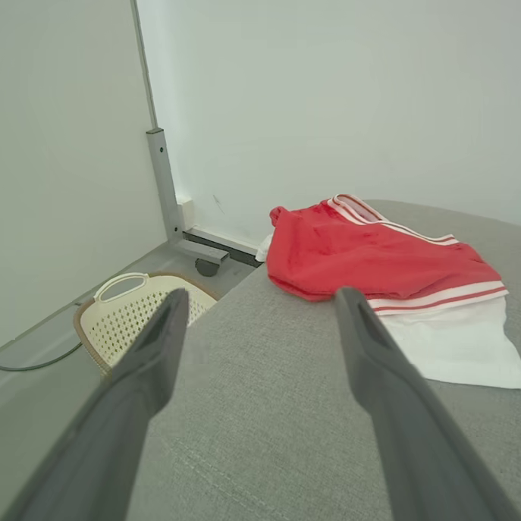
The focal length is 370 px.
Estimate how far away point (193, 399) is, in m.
0.31
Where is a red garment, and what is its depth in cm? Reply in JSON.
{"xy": [340, 247], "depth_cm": 40.0}
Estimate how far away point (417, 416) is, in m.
0.07
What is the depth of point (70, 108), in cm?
71.0
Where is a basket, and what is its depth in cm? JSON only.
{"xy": [111, 319], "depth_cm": 76.8}
